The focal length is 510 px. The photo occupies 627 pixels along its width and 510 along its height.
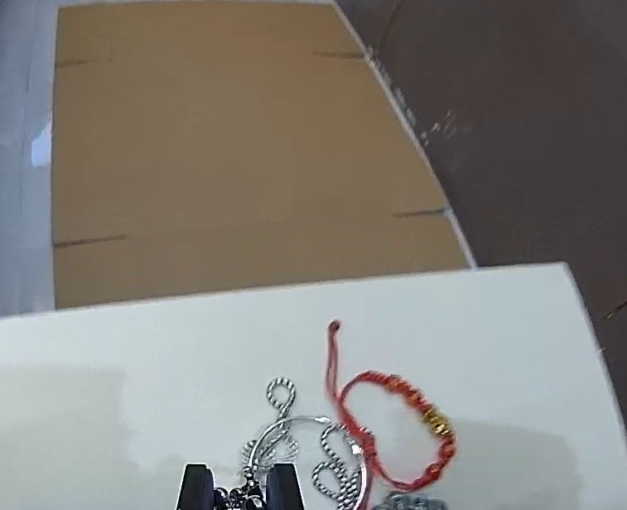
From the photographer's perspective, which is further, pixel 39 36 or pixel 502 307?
pixel 39 36

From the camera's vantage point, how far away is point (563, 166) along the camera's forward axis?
26.78 inches

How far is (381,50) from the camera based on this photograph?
1.088 meters

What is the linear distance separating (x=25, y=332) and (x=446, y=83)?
884mm

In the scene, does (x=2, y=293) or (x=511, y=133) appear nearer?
(x=2, y=293)

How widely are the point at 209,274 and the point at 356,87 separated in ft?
1.843

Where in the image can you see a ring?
[320, 460]

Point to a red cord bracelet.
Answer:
(397,426)

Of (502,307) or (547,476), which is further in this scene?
(502,307)

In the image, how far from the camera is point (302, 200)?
84.6cm

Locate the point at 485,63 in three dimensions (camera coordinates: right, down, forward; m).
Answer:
(0.300, -0.334, 0.800)

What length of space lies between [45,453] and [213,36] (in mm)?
1034

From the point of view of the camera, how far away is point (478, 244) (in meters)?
0.875

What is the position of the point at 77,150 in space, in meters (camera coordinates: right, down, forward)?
(-0.387, -0.189, 0.785)

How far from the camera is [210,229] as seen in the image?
0.769m

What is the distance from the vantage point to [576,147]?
0.651m

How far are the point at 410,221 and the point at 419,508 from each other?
0.722 meters

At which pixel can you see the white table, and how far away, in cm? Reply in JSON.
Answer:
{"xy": [34, 402], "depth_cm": 17.7}

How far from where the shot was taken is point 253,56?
3.351 feet

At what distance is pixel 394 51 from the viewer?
1040 millimetres
